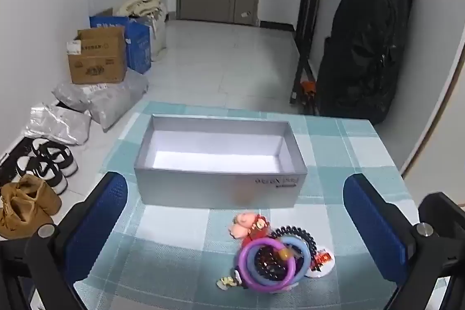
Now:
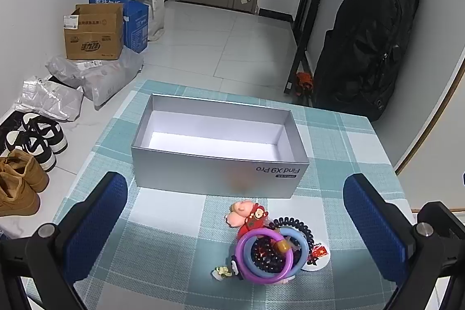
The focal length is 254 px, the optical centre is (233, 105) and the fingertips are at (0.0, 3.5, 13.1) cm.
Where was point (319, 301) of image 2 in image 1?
[325, 307]
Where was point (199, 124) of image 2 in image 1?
[201, 141]
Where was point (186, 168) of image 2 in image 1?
[189, 184]
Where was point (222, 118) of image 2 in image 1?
[223, 134]
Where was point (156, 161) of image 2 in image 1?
[161, 180]
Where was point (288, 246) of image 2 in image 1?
[290, 253]
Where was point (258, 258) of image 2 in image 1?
[262, 267]
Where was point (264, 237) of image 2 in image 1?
[266, 246]
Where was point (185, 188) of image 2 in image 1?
[189, 204]
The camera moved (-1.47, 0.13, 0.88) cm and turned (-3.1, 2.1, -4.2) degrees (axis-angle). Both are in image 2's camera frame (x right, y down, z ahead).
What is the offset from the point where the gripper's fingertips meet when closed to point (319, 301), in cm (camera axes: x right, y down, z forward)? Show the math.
Match in image 1: (325, 307)
Lens distortion: too large to triangulate
Depth by eye ≈ 17.7 cm
Right of the camera ≈ 8.2 cm
Down from the camera ≈ 18.7 cm
Offset = (right, down, depth) − fingertips = (8.2, 18.7, 17.7) − (0.0, 3.5, 13.1) = (8.2, 15.2, 4.6) cm
If I closed now, would that point be between the fingertips? no
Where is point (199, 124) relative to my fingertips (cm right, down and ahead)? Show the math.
Match in image 1: (201, 141)
Lens distortion: small
Without the rotation = (201, 141) rotated by (3.1, -2.1, 4.2) degrees = (190, 124)
Parallax in x = 190 − 199 = -9 px, too small to triangulate
Depth by eye ≈ 33.0 cm
Right of the camera = (x − centre x) × depth / focal length = (199 − 233) × 33.0 / 254 = -4.4 cm
Down from the camera = (y − centre y) × depth / focal length = (124 − 105) × 33.0 / 254 = 2.5 cm
Offset = (right, down, depth) − fingertips = (-4.4, 2.5, 33.0) − (0.0, 3.5, 13.1) = (-4.4, -1.0, 19.9) cm
If I closed now, would that point be between the fingertips? no
